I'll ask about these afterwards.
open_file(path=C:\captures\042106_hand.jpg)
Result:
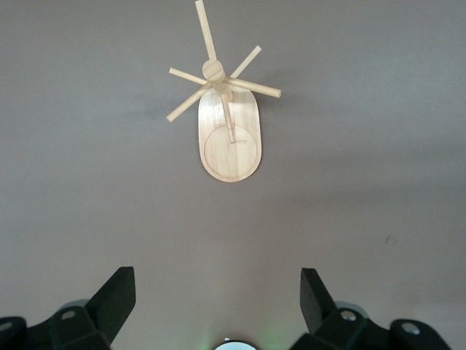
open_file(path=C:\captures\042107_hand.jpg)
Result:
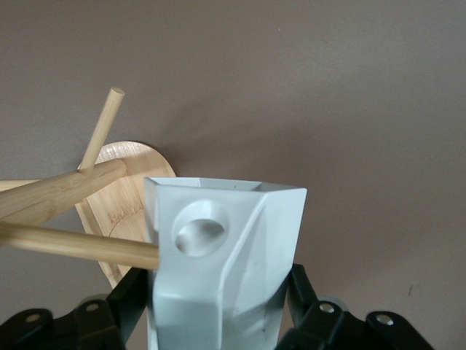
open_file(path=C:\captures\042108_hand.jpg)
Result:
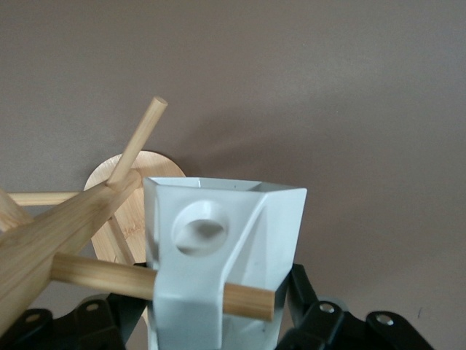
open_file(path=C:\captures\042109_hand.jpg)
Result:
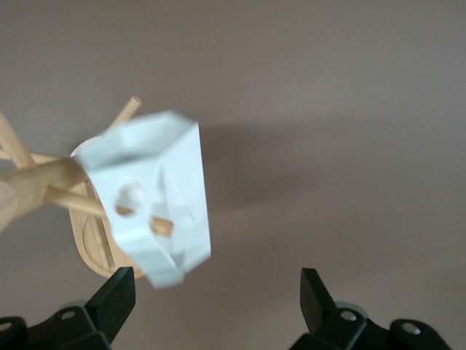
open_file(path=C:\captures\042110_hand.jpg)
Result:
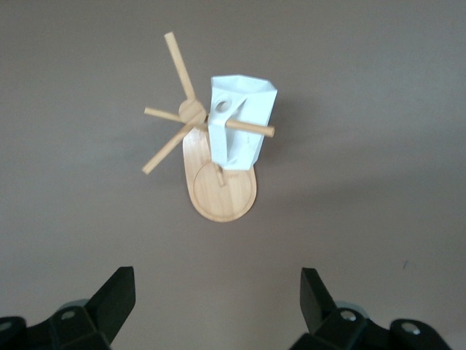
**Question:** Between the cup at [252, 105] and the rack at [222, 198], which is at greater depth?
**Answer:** rack

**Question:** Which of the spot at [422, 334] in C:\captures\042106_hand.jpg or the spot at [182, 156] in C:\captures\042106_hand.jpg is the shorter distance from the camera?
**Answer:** spot at [422, 334] in C:\captures\042106_hand.jpg

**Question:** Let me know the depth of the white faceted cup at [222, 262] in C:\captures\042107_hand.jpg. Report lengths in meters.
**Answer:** 0.109

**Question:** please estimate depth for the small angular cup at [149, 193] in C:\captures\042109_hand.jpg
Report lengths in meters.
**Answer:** 0.155

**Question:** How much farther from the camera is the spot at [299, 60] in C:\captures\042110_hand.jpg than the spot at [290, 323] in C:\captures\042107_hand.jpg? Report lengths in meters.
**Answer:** 0.114

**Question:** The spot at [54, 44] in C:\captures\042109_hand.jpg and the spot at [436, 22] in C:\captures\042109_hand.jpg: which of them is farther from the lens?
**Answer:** spot at [436, 22] in C:\captures\042109_hand.jpg

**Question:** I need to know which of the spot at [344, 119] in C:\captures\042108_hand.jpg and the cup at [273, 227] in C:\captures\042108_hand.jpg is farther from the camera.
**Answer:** spot at [344, 119] in C:\captures\042108_hand.jpg

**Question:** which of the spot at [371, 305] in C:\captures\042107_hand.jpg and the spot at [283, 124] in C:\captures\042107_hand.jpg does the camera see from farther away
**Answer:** spot at [371, 305] in C:\captures\042107_hand.jpg

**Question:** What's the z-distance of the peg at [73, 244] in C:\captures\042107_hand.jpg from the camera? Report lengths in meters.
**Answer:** 0.110

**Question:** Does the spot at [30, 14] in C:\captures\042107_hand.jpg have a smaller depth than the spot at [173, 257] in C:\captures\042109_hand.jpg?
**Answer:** nope

